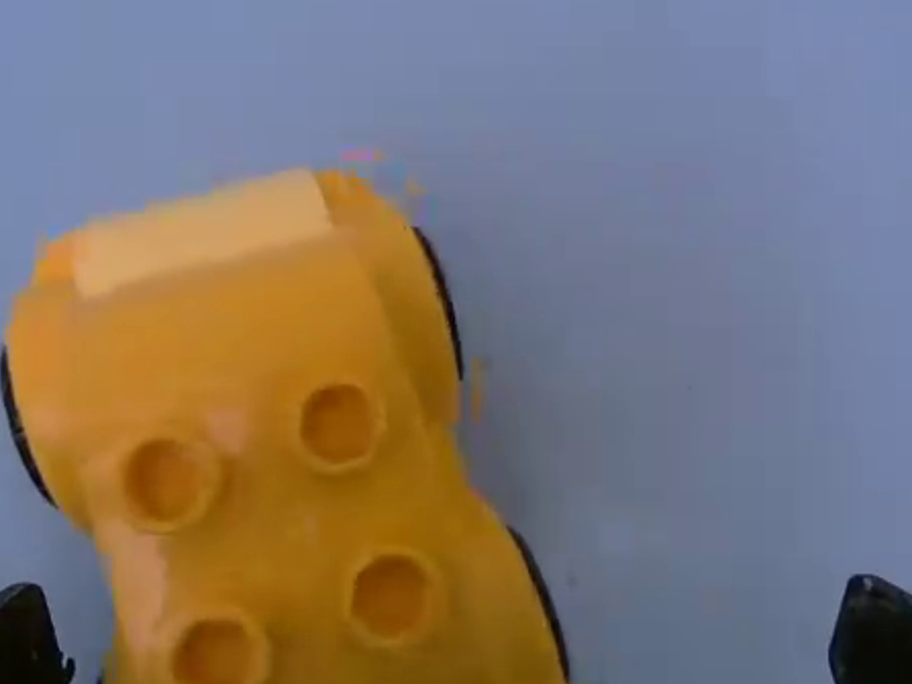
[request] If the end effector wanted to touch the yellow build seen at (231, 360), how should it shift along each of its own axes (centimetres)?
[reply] Left by 2.2 centimeters; up by 3.5 centimeters; forward by 0.2 centimeters.
